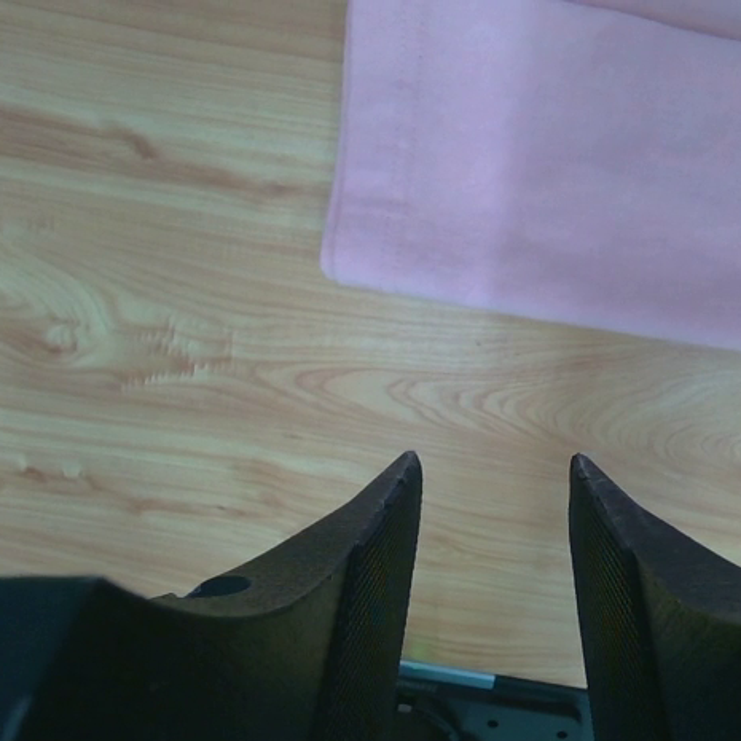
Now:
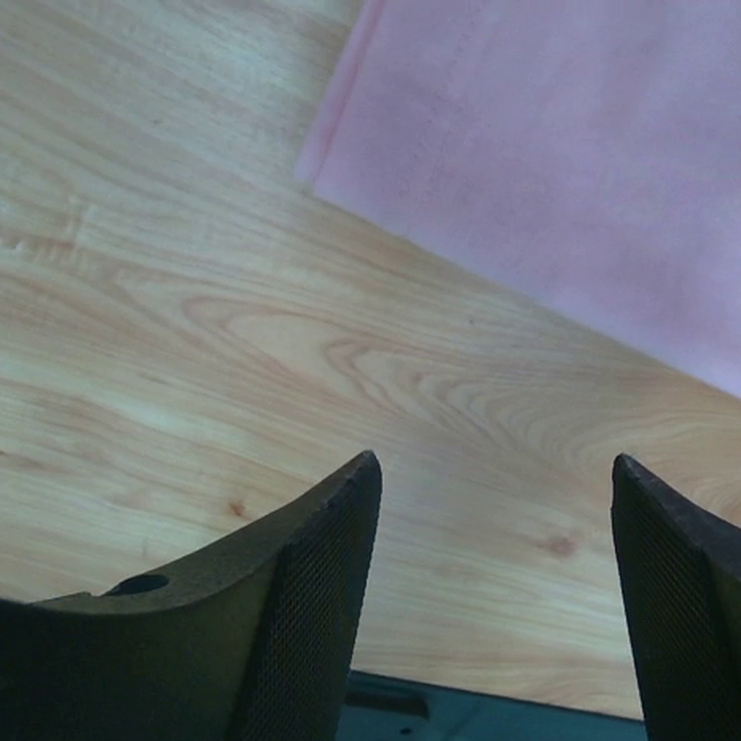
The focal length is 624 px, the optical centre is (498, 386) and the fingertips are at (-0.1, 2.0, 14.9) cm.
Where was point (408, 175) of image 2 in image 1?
[383, 253]
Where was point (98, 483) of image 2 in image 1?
[278, 521]
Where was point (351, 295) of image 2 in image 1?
[392, 346]
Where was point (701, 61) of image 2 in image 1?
[551, 115]
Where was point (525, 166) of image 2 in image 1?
[461, 224]
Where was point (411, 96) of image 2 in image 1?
[374, 206]
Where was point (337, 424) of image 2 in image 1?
[414, 446]
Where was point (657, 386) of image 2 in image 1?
[646, 359]
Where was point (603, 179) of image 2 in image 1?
[519, 214]
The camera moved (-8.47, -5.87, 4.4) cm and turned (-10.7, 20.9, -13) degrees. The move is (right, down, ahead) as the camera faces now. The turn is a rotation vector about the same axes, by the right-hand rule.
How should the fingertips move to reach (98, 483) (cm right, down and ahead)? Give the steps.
Match in image 1: (278, 521)
Lens distortion: small
With the camera's turn undone = (278, 521) rotated by (10.7, -20.9, 13) degrees = (-42, 326)
Disparity in y = 326 − 483 = -157 px
Pixels from centre = 326 − 386 = -60 px
Depth = (focal length × move down − pixels from centre × move ahead) / disparity = (624 × (-5.87) − (-60) × 4.4) / (-157) = (-3662.88 − (-264)) / (-157) = -3398.88 / (-157) = 21.6 cm
Right of the camera ≈ -14.0 cm
Down from the camera ≈ 3.4 cm
Offset = (right, down, depth) − fingertips = (-14.0, 3.4, 21.6) − (-0.1, 2.0, 14.9) = (-13.9, 1.4, 6.7) cm
If I closed now, would that point be between the fingertips? no
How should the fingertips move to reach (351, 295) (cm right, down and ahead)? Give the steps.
Match in image 1: (392, 346)
Lens distortion: small
With the camera's turn undone = (392, 346) rotated by (10.7, -20.9, 13) degrees = (152, 155)
Disparity in x = 152 − 351 = -199 px
Pixels from centre = 152 − 498 = -346 px
Depth = (focal length × move right − pixels from centre × move ahead) / disparity = (624 × (-8.47) − (-346) × 4.4) / (-199) = (-5285.28 − (-1522.4)) / (-199) = -3762.88 / (-199) = 18.9 cm
Right of the camera = (x − centre x) × depth / focal length = (351 − 498) × 18.9 / 624 = -4.5 cm
Down from the camera = (y − centre y) × depth / focal length = (295 − 386) × 18.9 / 624 = -2.8 cm
Offset = (right, down, depth) − fingertips = (-4.5, -2.8, 18.9) − (-0.1, 2.0, 14.9) = (-4.4, -4.8, 4.0) cm
If I closed now, would that point be between the fingertips? no
